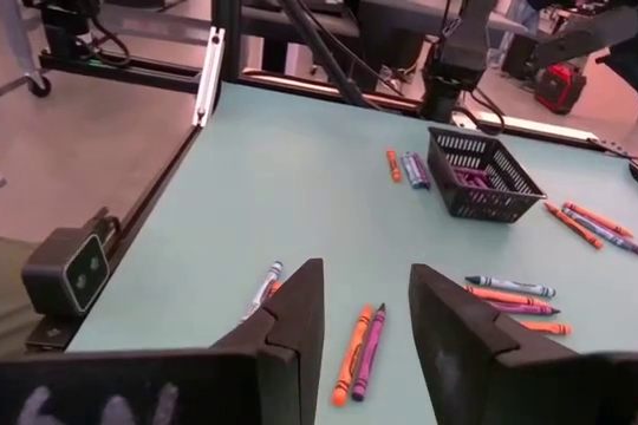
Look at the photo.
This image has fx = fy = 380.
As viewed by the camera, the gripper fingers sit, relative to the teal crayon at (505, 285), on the left.
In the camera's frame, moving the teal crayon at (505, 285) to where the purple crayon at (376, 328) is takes 13.2 cm to the left, 2.1 cm down and 6.9 cm back.
